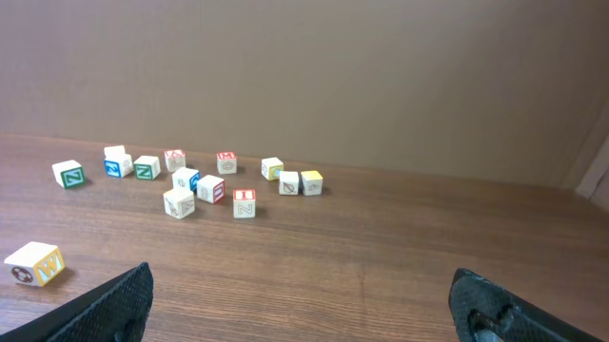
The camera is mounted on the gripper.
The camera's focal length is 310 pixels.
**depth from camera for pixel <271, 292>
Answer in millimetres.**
327 mm

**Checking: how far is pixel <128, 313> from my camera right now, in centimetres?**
8.2 cm

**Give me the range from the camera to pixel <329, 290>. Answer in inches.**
13.2 in

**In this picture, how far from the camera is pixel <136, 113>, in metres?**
0.620 m

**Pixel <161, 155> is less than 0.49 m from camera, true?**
nope

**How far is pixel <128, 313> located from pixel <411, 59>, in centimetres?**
57.7 cm

